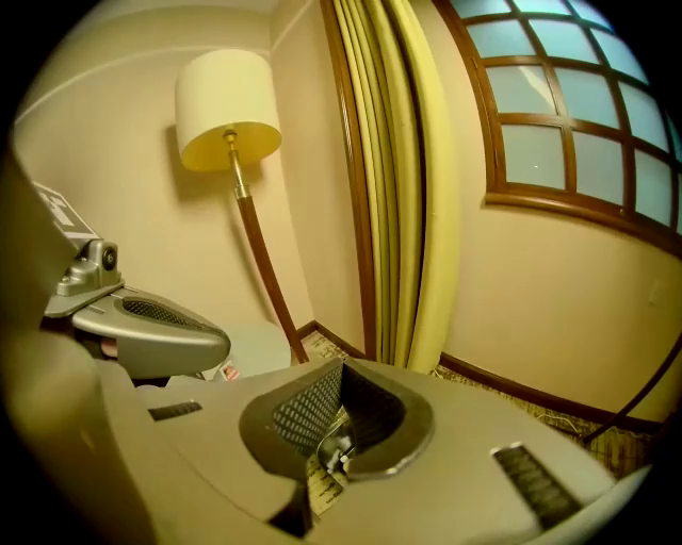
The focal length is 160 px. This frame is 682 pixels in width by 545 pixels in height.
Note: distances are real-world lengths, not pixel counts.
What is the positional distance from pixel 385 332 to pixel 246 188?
91.0 centimetres

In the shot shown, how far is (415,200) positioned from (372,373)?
0.467m

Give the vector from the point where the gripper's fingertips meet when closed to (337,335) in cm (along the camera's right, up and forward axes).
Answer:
(-3.3, -37.8, 100.2)

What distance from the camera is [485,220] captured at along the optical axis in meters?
0.470

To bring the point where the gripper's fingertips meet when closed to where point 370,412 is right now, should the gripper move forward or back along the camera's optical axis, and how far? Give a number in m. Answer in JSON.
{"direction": "back", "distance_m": 0.032}

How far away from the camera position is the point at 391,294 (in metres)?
0.682

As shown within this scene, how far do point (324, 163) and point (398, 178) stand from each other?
33.1cm

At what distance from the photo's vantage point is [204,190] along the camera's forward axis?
1.984 feet

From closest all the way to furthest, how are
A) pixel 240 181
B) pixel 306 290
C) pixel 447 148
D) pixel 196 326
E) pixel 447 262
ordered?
1. pixel 196 326
2. pixel 447 148
3. pixel 447 262
4. pixel 240 181
5. pixel 306 290

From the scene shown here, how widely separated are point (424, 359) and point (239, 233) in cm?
113.7

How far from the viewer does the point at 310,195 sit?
2.460 ft

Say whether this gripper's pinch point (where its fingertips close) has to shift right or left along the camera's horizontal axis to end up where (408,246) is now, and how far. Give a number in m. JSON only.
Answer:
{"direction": "right", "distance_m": 0.212}

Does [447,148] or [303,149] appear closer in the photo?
[447,148]

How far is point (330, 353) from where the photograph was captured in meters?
1.076

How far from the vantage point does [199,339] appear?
83 mm

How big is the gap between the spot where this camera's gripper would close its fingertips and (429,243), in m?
0.421

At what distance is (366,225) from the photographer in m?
0.578

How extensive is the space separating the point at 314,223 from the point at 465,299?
0.825 meters

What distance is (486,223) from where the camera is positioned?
47.0 centimetres

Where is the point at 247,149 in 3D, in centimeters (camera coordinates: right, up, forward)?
(-42.2, 56.1, 54.2)

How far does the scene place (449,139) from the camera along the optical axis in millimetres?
318

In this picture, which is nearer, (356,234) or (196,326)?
(196,326)

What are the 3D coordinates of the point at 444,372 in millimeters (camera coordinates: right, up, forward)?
(608, -575, 779)

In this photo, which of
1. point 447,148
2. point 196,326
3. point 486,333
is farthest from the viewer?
point 486,333

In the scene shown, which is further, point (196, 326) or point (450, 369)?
point (450, 369)

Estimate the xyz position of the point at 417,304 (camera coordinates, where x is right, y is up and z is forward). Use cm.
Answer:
(27.2, -10.7, 55.2)

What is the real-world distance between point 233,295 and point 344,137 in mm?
963
